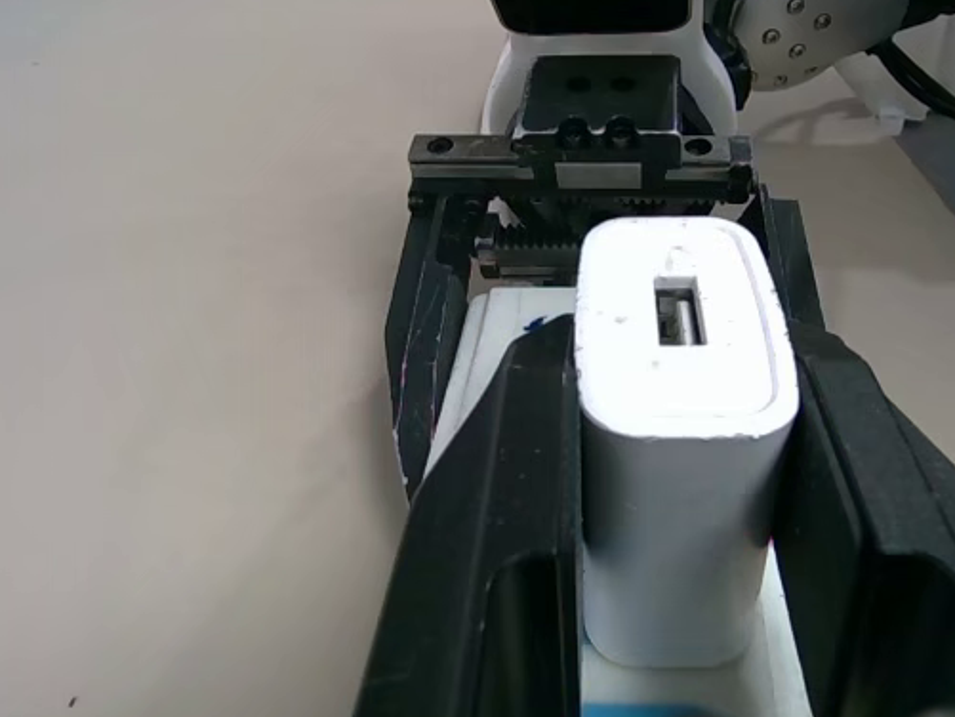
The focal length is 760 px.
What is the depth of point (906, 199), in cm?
26.4
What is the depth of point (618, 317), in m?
0.09
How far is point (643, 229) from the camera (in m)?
0.10
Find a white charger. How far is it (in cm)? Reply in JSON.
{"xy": [681, 431], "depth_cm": 7.2}
